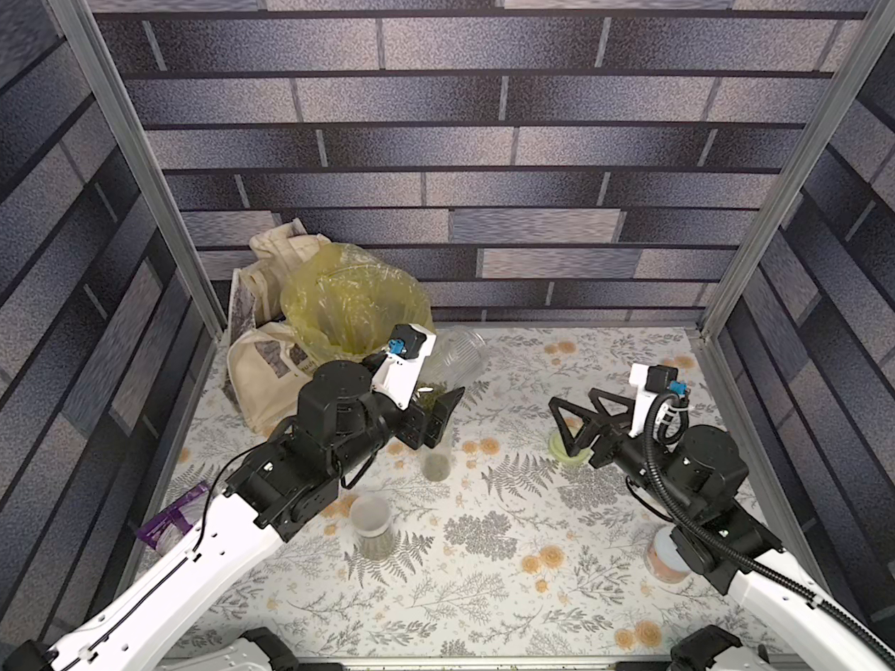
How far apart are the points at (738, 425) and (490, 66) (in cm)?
85.3
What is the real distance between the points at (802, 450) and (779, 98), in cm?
62.7
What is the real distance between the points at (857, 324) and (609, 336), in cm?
47.6
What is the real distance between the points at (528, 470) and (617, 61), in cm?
72.5
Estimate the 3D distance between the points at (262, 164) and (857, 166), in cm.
102.0
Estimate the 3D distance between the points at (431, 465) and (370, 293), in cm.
35.0
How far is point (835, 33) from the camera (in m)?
0.800
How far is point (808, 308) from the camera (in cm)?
94.2
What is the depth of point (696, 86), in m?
0.870
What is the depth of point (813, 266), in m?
0.934
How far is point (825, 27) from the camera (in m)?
0.794
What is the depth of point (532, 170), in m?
0.987
